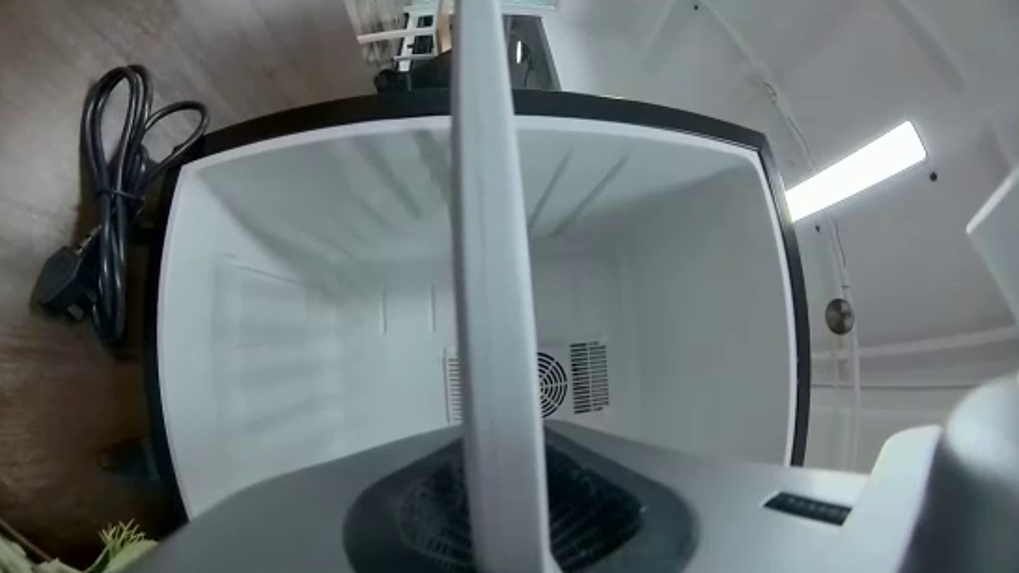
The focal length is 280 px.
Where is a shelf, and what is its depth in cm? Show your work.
Position in the image: (474, 185)
Opposite edges: (456, 306), (532, 298)
Size in pixels = √((532 − 456)² + (306 − 298)²) = 76 px
True size ≈ 1.9 cm
Distance from the camera = focal length × true size ÷ size in pixels = 280 × 1.9 ÷ 76 = 7.0 cm
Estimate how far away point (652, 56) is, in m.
2.919
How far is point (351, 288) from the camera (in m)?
0.306
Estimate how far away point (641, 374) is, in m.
0.314
